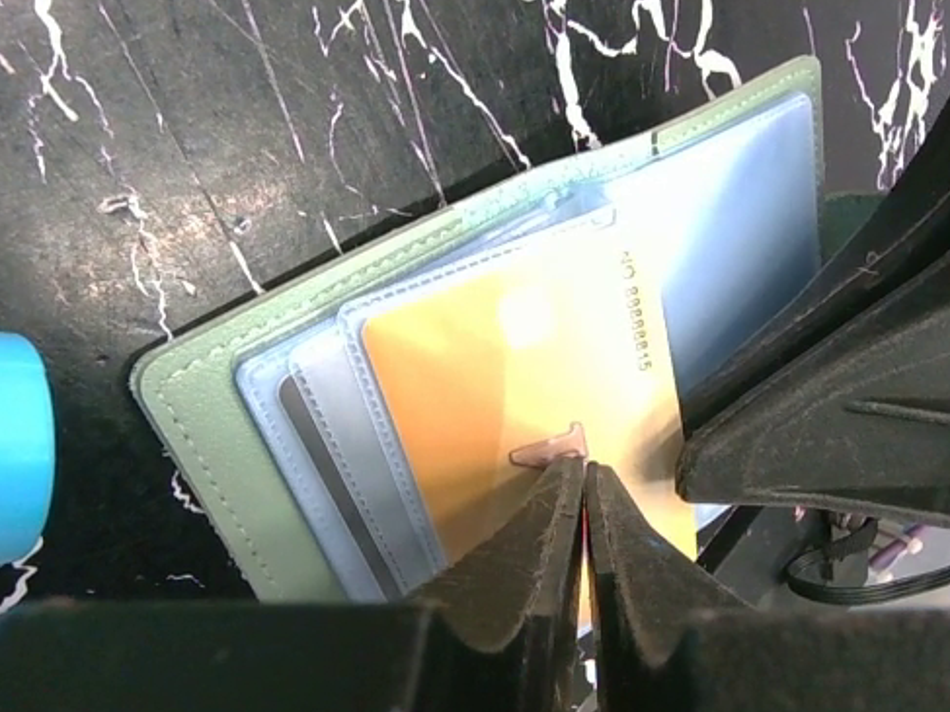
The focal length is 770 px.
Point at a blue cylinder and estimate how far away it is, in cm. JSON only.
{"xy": [16, 410], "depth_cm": 7.4}
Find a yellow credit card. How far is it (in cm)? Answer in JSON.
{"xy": [523, 361], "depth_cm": 13.6}
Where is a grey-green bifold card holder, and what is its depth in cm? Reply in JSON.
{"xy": [246, 398], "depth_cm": 11.3}
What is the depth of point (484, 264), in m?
0.127
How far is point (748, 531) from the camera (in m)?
0.281
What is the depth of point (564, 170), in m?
0.147
